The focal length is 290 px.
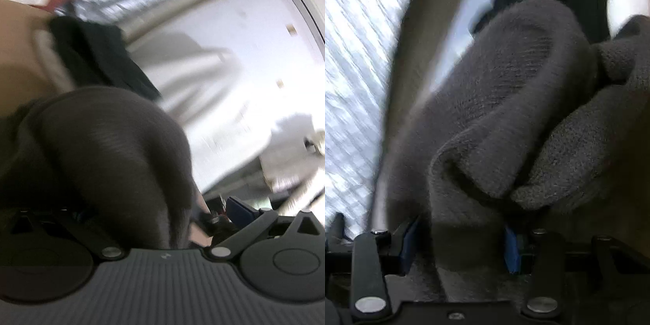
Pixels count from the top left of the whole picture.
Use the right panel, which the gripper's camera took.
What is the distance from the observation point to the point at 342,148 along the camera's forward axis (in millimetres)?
912

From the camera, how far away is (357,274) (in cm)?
6.5

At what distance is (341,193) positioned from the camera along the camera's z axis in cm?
97.1

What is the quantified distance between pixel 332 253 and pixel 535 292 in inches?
2.38

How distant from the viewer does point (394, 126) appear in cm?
95.5

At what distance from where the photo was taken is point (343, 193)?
972 millimetres

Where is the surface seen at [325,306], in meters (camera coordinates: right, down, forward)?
(-0.034, 0.031, 0.050)

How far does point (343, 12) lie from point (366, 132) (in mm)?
402

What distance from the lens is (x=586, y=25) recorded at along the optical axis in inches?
9.89

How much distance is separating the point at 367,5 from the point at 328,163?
1.843 ft

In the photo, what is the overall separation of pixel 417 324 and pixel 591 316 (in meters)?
0.037

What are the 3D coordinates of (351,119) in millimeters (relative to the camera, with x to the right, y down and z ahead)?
(-441, -141, 871)

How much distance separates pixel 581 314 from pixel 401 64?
3.167ft

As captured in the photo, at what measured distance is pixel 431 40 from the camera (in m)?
0.917

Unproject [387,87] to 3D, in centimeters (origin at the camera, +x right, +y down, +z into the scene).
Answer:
(-30.2, -23.0, 83.0)

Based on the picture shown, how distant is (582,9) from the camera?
24.7 cm

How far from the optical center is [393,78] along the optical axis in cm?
85.1

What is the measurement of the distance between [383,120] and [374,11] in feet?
1.141
